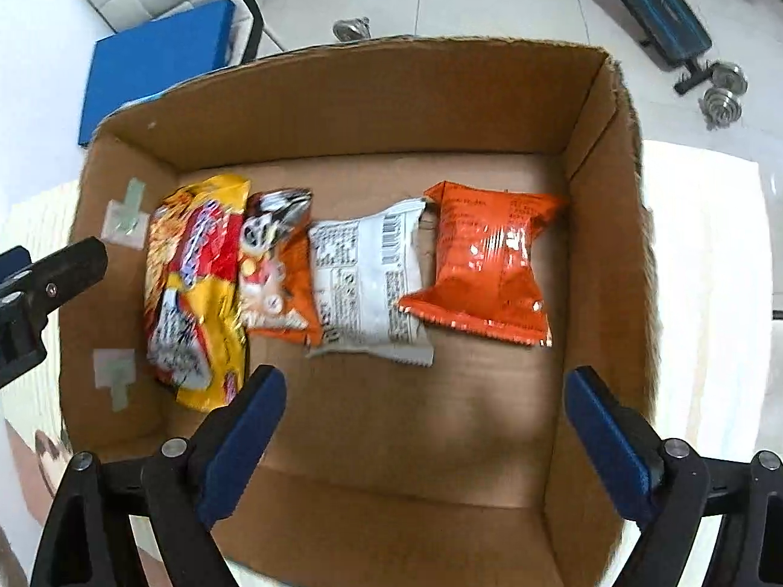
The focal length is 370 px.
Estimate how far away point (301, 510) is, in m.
0.185
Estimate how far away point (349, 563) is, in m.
0.139
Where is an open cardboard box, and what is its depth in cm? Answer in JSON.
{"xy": [367, 98], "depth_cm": 18.0}
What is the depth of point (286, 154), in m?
0.247
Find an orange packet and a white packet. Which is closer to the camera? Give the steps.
Orange packet: pixel (487, 261), depth ≈ 18.7 cm
White packet: pixel (367, 279), depth ≈ 21.6 cm
Compare the depths: 18.7 < 21.6
Closer to the camera: orange packet
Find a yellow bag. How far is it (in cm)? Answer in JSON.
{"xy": [198, 291], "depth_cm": 21.2}
